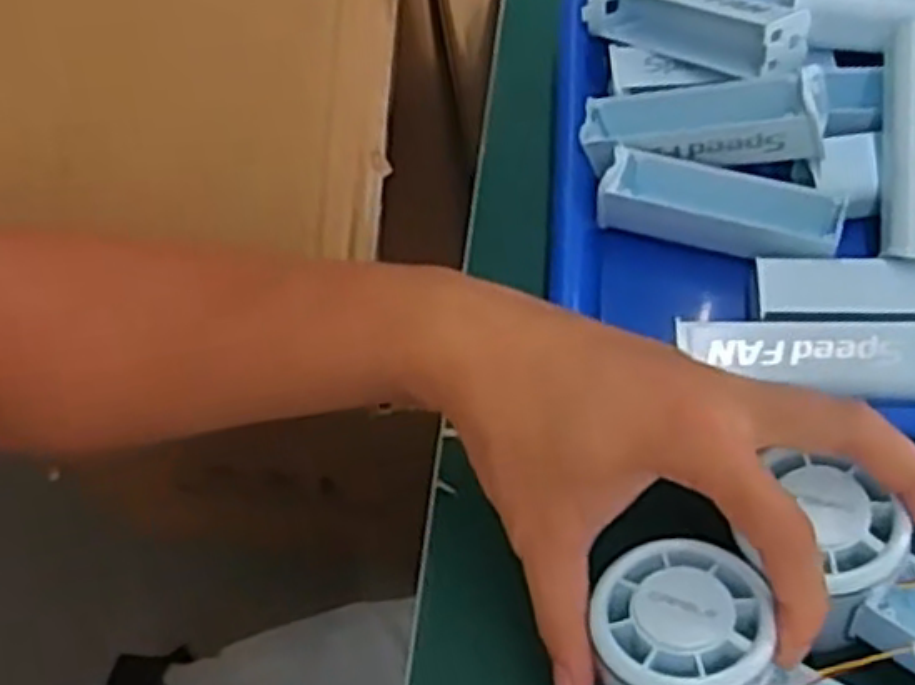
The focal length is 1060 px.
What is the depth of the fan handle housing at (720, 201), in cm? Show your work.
Edges: (598, 185), (840, 238)
Real size ≈ 10.6 cm
Size in the image = √((840 − 598)² + (238 − 185)²) = 248 px
Distance from the camera = focal length × real size / size in the image = 1060 × 10.6 / 248 = 45.3 cm
